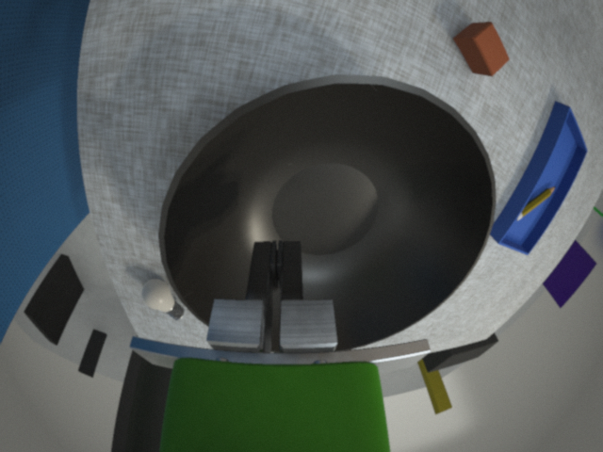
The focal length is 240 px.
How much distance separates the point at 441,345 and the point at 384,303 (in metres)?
0.362

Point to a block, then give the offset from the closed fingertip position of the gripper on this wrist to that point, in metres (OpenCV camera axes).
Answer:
(481, 48), offset (0.124, -0.125, -0.040)

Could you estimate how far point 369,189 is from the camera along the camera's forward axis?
0.164 metres

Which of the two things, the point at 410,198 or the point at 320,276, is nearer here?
the point at 410,198

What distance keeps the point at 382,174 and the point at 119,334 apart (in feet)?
8.404

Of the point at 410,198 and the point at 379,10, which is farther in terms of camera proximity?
the point at 410,198

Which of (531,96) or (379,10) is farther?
(531,96)

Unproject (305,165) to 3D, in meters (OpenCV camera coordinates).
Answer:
(0.003, -0.039, 0.148)

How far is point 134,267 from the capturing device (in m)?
0.192

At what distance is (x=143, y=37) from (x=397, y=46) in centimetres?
15.6

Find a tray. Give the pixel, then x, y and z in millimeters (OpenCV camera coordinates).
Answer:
[551,178], at (309, -59, 171)

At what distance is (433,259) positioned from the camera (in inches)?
6.41

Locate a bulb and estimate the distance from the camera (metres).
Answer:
(161, 298), 0.186 metres

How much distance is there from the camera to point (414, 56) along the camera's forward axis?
11.2cm

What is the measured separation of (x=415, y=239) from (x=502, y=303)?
39.5cm

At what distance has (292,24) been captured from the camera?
0.099 meters

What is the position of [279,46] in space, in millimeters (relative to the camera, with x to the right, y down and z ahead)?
(-12, -101, 107)

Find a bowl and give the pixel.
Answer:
(338,192)

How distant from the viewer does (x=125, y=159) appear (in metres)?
0.133

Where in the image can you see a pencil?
(536, 201)

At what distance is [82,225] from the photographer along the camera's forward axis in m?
0.936

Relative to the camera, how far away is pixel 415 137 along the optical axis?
0.113m
